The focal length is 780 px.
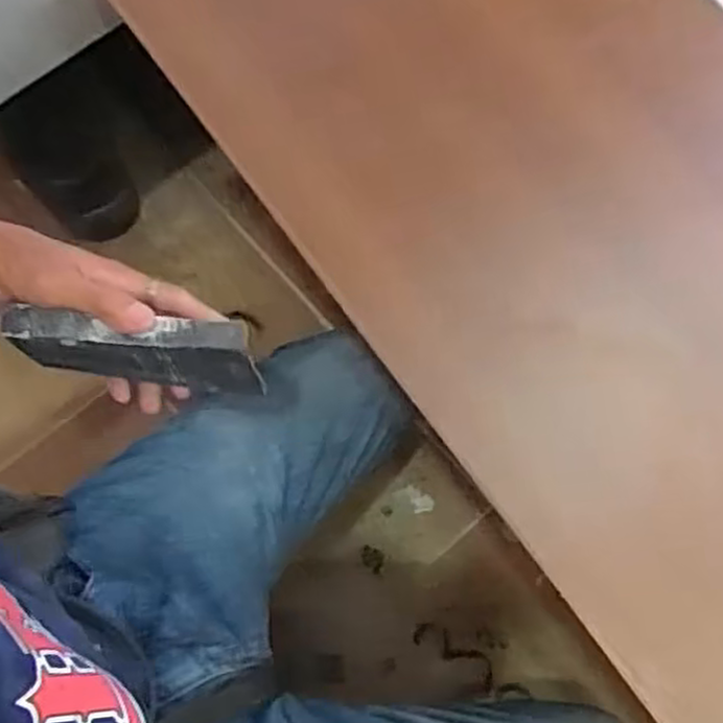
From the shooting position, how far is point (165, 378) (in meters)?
0.539

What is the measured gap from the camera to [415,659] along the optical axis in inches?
32.64

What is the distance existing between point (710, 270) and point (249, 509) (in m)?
0.369

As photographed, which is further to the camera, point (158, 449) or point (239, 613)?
point (158, 449)

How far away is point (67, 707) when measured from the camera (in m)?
0.363

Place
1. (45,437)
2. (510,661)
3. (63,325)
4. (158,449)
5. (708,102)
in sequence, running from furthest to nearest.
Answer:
(45,437), (510,661), (158,449), (708,102), (63,325)

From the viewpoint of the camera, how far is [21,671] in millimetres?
345

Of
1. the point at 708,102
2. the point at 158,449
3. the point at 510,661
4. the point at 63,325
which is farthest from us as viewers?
the point at 510,661

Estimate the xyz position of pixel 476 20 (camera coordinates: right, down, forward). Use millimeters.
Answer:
(81, -236, 574)

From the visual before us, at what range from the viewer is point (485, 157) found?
22.02 inches

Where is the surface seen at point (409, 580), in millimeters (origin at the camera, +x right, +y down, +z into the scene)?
(53, 245, 851)

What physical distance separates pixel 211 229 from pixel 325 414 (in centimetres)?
41.4

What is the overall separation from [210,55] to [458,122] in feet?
0.577

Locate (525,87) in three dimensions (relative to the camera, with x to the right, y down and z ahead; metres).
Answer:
(0.114, -0.188, 0.566)

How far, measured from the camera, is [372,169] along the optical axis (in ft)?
1.804

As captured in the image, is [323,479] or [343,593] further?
[343,593]

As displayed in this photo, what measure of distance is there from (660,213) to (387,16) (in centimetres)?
23.2

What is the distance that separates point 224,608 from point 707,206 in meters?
0.430

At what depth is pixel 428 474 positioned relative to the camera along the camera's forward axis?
88.9cm

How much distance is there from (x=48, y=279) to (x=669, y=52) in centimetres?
43.7

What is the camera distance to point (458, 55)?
0.570 meters

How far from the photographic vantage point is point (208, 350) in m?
0.492

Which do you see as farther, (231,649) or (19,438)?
(19,438)
